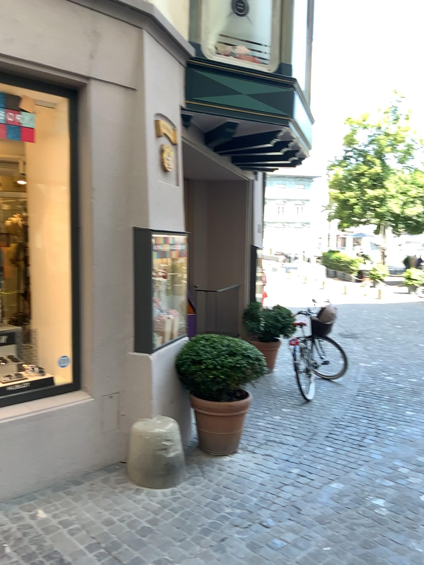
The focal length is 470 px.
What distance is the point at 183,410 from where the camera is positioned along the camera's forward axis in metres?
4.18

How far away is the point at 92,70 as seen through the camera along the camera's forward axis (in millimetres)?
3291

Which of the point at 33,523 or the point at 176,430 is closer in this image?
the point at 33,523

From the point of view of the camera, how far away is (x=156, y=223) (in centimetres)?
378

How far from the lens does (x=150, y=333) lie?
3.72 meters

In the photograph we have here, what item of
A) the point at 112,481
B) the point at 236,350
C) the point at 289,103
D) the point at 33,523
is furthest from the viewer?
the point at 289,103

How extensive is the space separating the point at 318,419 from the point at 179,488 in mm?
1962

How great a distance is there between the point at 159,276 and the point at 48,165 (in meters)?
1.24

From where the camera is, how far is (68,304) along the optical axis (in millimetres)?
3566

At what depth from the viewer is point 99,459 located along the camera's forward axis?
3596 millimetres

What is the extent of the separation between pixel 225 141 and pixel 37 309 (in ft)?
8.35

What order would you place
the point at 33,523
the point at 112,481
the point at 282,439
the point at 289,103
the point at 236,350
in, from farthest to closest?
1. the point at 289,103
2. the point at 282,439
3. the point at 236,350
4. the point at 112,481
5. the point at 33,523

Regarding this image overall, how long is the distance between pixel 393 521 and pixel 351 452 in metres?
1.04

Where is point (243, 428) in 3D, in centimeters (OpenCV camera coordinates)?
(29, 143, 457)

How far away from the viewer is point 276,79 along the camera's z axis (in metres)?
4.82

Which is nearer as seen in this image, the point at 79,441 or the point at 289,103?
the point at 79,441

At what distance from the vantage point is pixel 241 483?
3.52 metres

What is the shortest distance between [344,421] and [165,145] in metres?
3.21

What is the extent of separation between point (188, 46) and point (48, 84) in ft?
5.24

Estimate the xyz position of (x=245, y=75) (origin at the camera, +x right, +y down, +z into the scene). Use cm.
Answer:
(32, -202, 463)

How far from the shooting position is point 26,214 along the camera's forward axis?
3918 mm

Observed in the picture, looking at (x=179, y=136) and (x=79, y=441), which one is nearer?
(x=79, y=441)

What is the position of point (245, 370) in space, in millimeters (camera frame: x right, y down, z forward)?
(270, 754, 3947)
